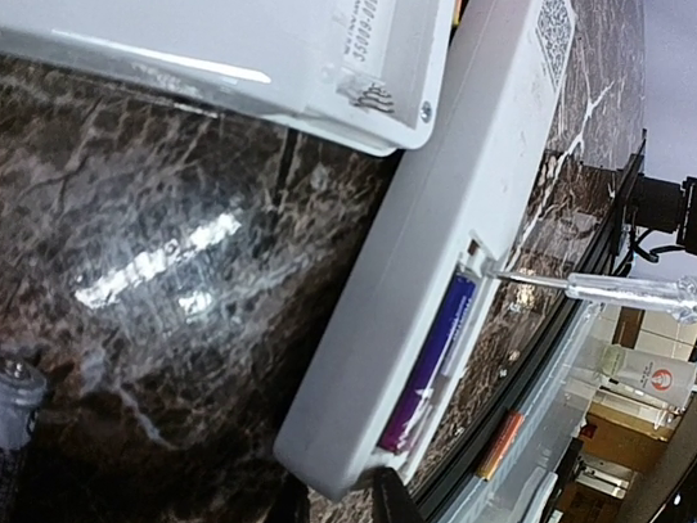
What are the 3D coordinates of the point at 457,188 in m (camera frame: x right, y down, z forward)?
(0.021, -0.014, 0.083)

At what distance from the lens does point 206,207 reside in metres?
0.065

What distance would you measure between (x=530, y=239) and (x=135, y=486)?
17.6 cm

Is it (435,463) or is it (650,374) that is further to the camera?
(650,374)

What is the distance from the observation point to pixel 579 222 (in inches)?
10.37

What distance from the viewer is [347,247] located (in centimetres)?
9.2

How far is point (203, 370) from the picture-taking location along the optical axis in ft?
0.234

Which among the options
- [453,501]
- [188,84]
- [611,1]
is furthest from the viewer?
[611,1]

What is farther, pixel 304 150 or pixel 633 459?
pixel 633 459

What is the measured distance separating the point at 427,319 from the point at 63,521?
76mm

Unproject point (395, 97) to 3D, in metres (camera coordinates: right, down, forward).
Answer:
(0.009, -0.030, 0.075)

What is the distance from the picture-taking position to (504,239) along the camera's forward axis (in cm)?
10.3

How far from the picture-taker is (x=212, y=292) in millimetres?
69

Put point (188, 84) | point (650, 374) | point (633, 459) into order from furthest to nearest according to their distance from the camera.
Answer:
point (633, 459) → point (650, 374) → point (188, 84)

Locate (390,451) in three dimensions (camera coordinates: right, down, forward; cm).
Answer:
(0.9, 4.2, 9.1)

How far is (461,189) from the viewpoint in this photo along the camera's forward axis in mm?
82

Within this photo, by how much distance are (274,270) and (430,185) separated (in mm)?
34

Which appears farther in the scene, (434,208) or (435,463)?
(435,463)

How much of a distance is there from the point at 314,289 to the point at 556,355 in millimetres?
271

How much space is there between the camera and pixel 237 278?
7.3 centimetres

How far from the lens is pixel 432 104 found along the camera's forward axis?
3.08 inches

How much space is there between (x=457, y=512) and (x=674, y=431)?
255.41 inches

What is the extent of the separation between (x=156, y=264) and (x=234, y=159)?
0.020 metres
